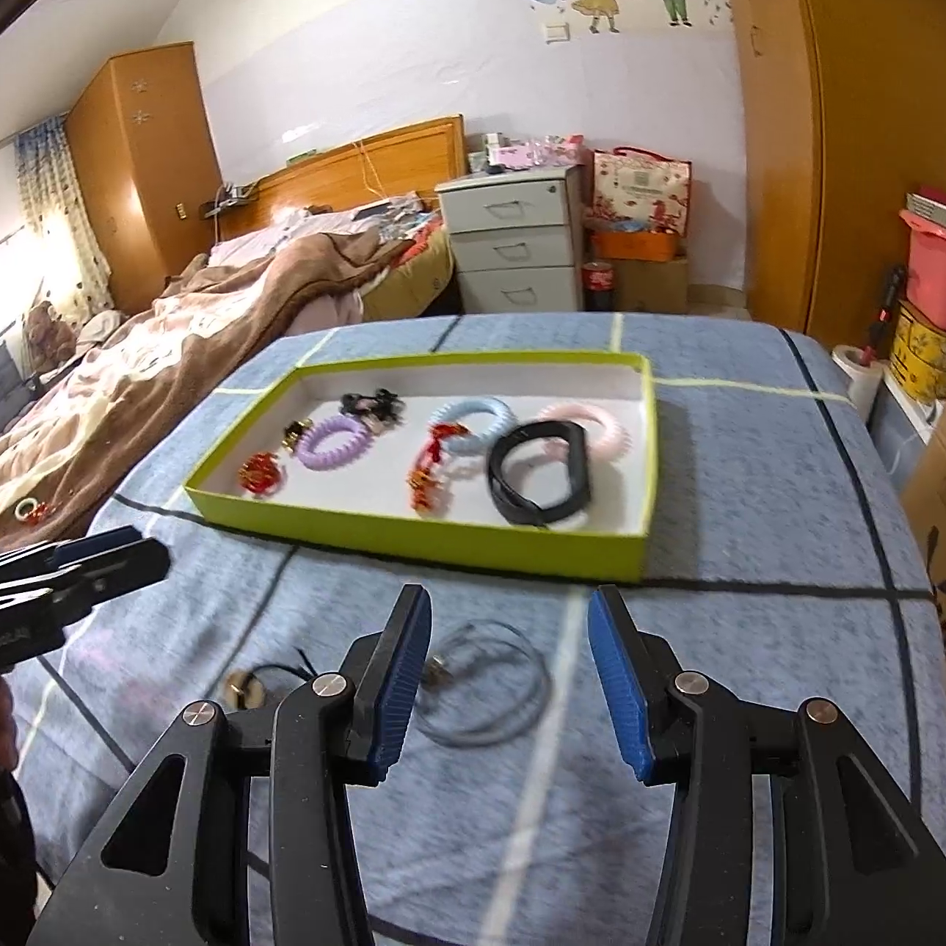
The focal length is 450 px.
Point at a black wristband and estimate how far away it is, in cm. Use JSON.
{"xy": [511, 503], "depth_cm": 21.5}
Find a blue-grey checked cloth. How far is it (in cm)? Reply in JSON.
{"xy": [784, 583], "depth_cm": 17.3}
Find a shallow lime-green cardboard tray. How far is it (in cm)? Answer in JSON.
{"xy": [609, 556], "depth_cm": 18.0}
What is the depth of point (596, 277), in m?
1.39
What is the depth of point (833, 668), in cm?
13.8
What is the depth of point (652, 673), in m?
0.08
